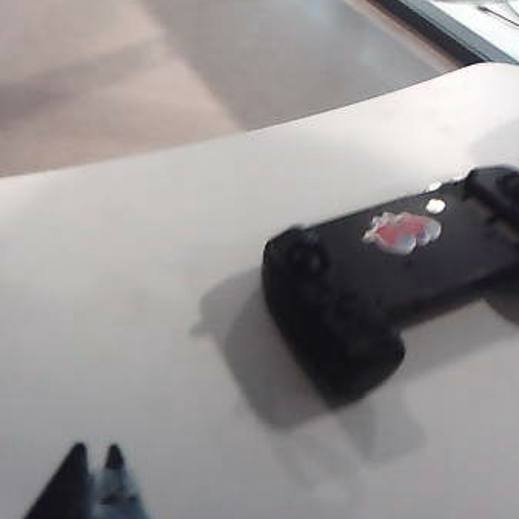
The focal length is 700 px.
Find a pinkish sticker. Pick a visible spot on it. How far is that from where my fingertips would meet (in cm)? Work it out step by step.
Where the fingertips would meet: pixel (92, 471), depth ≈ 9.5 cm
Pinkish sticker: pixel (399, 234), depth ≈ 46.2 cm
Forward = object depth - fingertip depth = 46.2 - 9.5 = 36.7 cm
Right of the fingertips ≈ 16.7 cm
Down from the fingertips ≈ -0.9 cm
Total distance = √(forward² + right² + down²) = √(36.7² + 16.7² + (-0.9)²) = 40.3 cm
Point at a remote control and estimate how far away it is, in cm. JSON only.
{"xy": [344, 281], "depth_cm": 42.4}
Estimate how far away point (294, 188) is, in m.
0.548
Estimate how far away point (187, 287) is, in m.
0.469
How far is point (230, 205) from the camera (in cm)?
53.2
